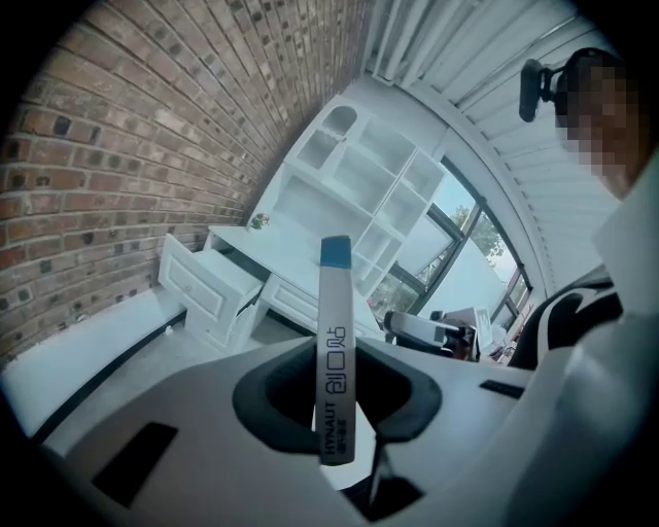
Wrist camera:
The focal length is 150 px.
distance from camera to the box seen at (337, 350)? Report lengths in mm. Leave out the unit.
87

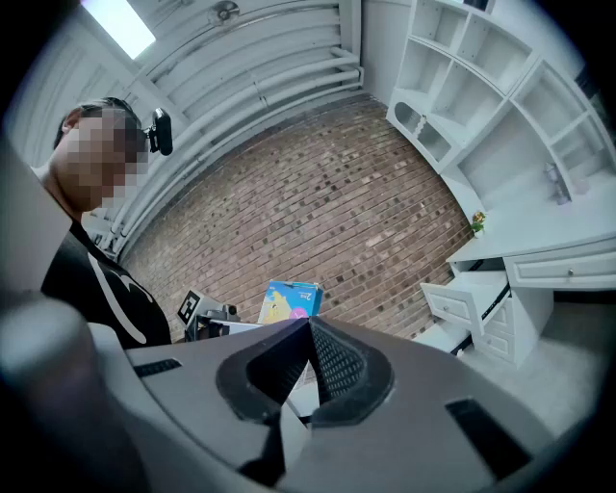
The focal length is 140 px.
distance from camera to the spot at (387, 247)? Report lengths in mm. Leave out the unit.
897

